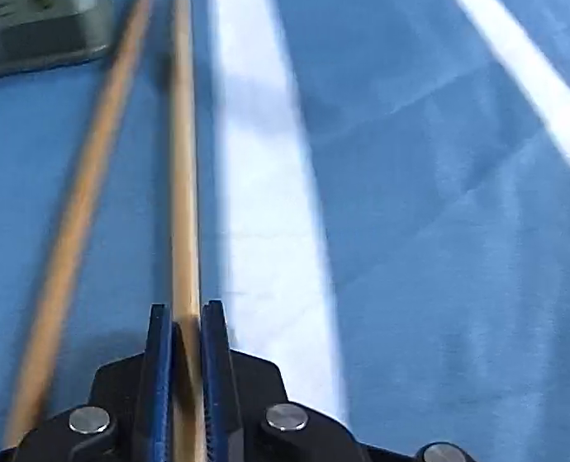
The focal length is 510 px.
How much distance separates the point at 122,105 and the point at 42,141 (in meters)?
0.03

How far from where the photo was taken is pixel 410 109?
189mm

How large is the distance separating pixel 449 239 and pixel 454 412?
0.05 metres

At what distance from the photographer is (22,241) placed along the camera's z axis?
0.471 ft

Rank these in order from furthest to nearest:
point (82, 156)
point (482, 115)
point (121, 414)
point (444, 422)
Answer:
point (482, 115) > point (82, 156) > point (444, 422) > point (121, 414)

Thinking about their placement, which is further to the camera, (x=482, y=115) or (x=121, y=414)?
(x=482, y=115)

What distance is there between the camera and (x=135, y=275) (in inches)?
5.53

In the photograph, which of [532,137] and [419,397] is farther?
[532,137]

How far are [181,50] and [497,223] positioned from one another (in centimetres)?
13.8

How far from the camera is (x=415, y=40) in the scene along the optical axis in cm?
21.8

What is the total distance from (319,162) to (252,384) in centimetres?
9.4

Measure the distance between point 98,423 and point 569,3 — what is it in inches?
13.08

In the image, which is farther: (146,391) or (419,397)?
(419,397)

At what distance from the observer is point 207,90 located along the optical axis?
189 mm

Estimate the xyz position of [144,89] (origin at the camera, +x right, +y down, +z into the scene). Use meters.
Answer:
(-0.054, -0.055, 0.187)

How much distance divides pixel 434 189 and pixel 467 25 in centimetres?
11.7

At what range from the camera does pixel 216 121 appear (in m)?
0.18

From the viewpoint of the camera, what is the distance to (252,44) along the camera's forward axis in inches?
8.20

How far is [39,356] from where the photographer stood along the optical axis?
119mm

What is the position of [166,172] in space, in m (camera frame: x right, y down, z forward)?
(-0.039, -0.019, 0.163)

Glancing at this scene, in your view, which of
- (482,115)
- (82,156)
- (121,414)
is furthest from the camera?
(482,115)

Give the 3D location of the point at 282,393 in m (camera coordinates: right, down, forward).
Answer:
(0.000, 0.031, 0.093)

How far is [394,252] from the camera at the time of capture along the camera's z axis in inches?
5.93
